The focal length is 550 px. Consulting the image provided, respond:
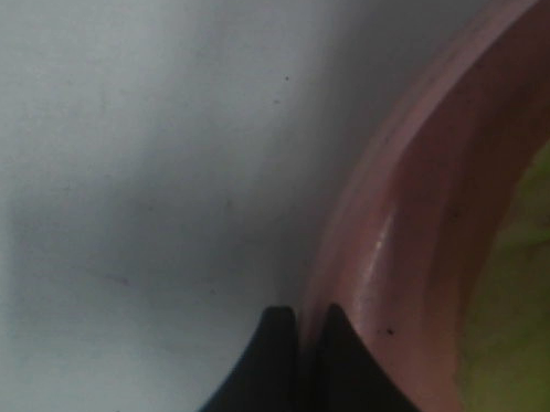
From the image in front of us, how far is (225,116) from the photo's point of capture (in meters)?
0.123

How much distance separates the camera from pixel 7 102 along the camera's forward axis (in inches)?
4.62

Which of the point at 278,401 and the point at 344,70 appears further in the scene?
the point at 344,70

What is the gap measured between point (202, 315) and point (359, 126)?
0.060 meters

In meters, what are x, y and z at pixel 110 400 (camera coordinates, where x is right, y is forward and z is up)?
(-0.041, 0.142, -0.049)

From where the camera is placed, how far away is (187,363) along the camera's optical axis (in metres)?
0.142

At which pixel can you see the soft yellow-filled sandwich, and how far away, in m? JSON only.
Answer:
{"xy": [530, 291], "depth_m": 0.123}

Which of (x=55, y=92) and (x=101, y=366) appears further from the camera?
(x=101, y=366)

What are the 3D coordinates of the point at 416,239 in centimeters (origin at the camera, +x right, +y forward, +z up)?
(3.2, 12.4, -0.8)

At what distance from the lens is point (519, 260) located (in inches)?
4.83

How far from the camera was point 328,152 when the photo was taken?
12.9cm

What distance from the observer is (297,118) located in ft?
0.411

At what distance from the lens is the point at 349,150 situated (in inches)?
5.07

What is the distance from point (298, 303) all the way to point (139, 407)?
1.92 inches

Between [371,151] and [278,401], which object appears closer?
[278,401]

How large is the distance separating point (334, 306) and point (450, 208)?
0.035 meters

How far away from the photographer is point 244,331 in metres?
0.141

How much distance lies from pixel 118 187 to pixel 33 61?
31mm

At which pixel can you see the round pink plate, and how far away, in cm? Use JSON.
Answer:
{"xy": [409, 235], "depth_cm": 12.3}
